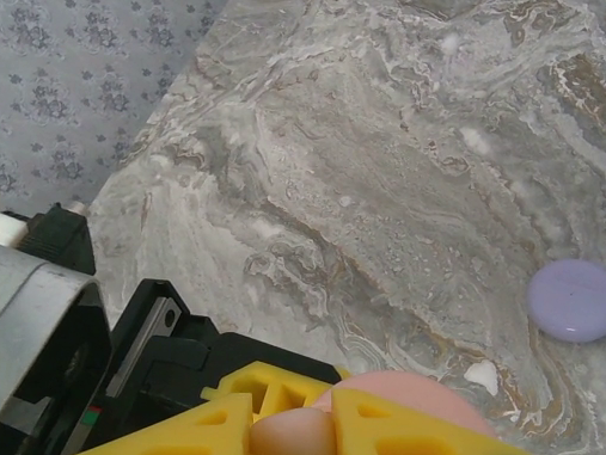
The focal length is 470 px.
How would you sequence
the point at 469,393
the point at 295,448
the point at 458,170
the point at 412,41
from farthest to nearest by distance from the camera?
the point at 412,41, the point at 458,170, the point at 469,393, the point at 295,448

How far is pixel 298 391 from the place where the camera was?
13.2 centimetres

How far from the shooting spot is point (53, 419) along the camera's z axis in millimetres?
99

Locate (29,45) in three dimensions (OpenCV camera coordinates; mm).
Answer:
(-332, -221, 554)

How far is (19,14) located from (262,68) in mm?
292

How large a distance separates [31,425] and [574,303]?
0.276 m

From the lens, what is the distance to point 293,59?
529 millimetres

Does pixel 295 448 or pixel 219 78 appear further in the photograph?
pixel 219 78

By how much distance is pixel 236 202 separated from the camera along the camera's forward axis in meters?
0.476

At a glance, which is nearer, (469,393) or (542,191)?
(469,393)

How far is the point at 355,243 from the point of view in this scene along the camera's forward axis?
1.261 feet

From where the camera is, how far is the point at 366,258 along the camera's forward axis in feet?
1.227

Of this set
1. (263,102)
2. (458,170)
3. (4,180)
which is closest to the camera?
(458,170)

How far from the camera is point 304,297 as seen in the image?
387 mm

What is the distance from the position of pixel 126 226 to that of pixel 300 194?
243 millimetres

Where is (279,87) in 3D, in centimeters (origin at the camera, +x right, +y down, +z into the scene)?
(-2.7, -15.5, 51.9)

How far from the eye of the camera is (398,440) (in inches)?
2.78

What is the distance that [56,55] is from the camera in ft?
1.904

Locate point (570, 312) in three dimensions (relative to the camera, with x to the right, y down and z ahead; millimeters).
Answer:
(153, 49, 269)

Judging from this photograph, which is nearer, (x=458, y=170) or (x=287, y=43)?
(x=458, y=170)

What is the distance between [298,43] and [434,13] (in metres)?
0.158

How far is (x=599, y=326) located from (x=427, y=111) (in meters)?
0.219

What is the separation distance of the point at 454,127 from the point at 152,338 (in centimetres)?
31.9
